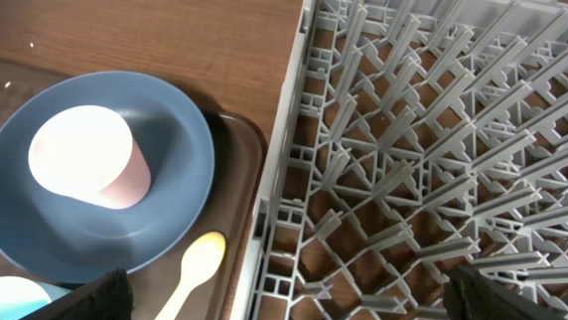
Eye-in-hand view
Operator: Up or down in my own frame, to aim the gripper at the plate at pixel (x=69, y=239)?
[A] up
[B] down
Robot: [B]
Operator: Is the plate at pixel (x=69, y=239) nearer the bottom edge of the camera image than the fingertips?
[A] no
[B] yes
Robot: [A]
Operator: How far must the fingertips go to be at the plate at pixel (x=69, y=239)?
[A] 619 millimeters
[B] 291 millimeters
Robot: [B]
